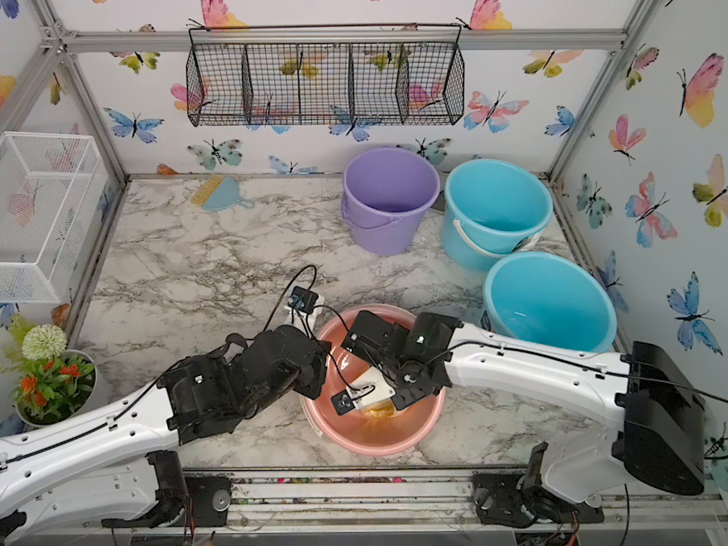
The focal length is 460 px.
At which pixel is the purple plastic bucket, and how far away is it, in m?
(385, 210), 0.928 m
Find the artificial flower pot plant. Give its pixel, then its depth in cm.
(54, 376), 71.8 cm
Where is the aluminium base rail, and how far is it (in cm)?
(380, 500), 76.8 cm
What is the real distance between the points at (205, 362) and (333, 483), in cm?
41.0
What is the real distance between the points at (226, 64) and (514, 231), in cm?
68.6
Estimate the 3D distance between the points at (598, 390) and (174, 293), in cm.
81.8
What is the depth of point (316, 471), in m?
0.798
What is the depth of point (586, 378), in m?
0.459
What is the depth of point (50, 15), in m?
0.907
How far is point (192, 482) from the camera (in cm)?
77.4
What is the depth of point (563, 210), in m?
1.217
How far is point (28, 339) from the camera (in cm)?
76.1
